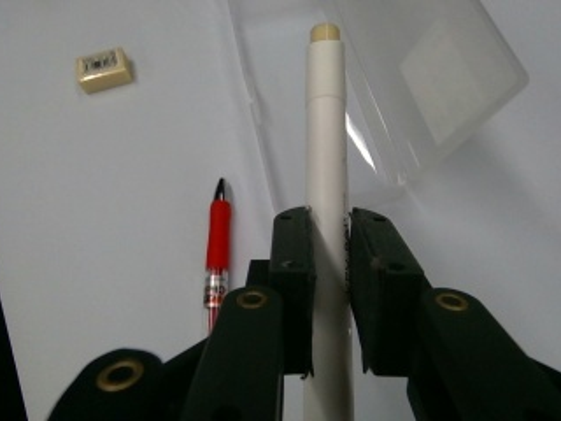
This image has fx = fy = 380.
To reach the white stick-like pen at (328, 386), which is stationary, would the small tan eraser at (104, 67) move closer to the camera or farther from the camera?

closer

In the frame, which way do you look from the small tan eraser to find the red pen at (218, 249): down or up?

down

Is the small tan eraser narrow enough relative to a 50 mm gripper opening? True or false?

true

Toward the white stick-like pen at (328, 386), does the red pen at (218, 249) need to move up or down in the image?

down

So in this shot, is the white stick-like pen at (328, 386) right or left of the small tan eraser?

right

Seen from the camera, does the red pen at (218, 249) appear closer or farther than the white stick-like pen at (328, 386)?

farther

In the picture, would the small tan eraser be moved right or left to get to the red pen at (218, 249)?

right

